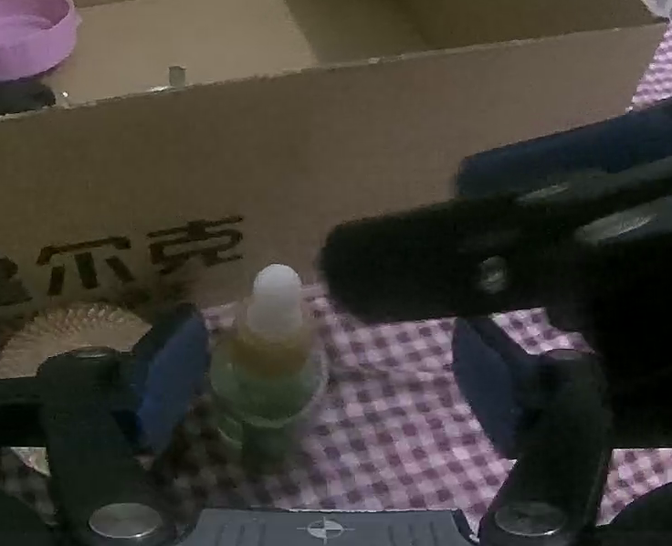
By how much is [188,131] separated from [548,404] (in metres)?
0.114

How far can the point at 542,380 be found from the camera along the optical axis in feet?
0.323

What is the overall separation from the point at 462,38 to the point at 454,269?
0.252 metres

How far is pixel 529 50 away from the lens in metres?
0.188

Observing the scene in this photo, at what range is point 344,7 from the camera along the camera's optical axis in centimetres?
36.0

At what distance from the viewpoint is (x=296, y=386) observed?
0.163 meters

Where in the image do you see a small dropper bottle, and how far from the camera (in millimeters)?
[268,352], 153 millimeters

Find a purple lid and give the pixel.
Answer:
(9, 36)

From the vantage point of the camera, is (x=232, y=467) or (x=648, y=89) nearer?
(x=232, y=467)

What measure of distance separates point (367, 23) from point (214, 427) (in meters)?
0.237

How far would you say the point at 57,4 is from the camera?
0.305 metres

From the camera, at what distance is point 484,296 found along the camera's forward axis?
103mm

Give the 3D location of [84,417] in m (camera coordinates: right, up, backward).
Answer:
(-0.033, -0.020, -0.086)

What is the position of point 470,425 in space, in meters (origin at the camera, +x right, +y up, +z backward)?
(0.046, -0.053, -0.229)

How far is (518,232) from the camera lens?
0.097 meters

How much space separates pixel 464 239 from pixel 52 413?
64mm

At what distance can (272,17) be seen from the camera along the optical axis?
0.345m

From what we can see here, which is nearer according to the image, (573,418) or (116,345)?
(573,418)

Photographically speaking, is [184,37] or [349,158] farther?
[184,37]

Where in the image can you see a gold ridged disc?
(71, 337)

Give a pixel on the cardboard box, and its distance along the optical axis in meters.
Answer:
(180, 189), 0.184 meters
